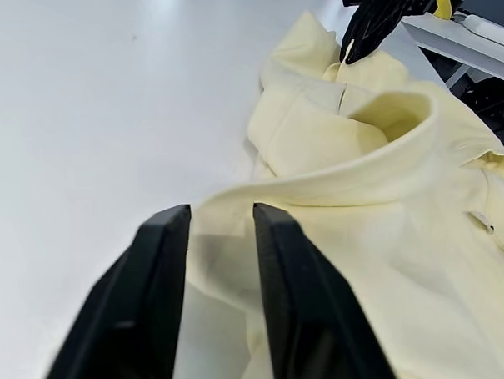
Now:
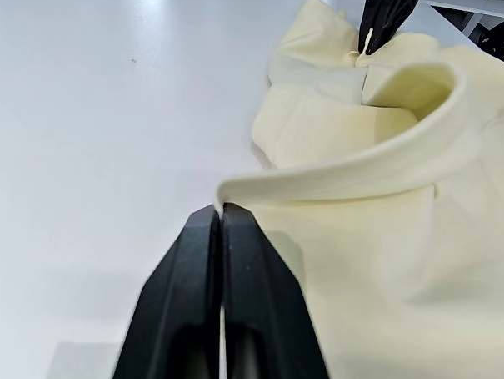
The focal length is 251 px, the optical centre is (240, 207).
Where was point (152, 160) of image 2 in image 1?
[137, 126]
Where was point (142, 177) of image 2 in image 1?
[125, 139]
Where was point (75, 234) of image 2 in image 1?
[50, 177]
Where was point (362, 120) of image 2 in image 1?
[332, 128]
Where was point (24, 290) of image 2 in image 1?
out of view
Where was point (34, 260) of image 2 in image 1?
[7, 191]
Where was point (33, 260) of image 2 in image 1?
[6, 191]
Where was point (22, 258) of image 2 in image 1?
out of view
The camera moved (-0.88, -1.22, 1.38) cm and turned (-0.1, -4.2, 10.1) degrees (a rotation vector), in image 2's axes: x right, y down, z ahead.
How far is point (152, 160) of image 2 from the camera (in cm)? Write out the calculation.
Same point in image 1: (137, 126)
Lens distortion: small
Without the rotation = (137, 126) rotated by (0.1, 4.2, -10.1) degrees = (146, 145)
Parallax in y = 145 − 160 = -15 px
Pixels from centre = 145 − 207 = -62 px
Depth = (focal length × move down − pixels from centre × move ahead) ÷ parallax = (251 × (-1.22) − (-62) × 1.38) ÷ (-15) = (-306.22 − (-85.56)) ÷ (-15) = -220.66 ÷ (-15) = 14.7 cm
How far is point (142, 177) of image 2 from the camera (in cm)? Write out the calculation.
Same point in image 1: (125, 139)
Lens distortion: small
Without the rotation = (125, 139) rotated by (0.1, 4.2, -10.1) degrees = (137, 160)
Parallax in y = 160 − 177 = -17 px
Pixels from centre = 160 − 207 = -47 px
Depth = (focal length × move down − pixels from centre × move ahead) ÷ parallax = (251 × (-1.22) − (-47) × 1.38) ÷ (-17) = (-306.22 − (-64.86)) ÷ (-17) = -241.36 ÷ (-17) = 14.2 cm
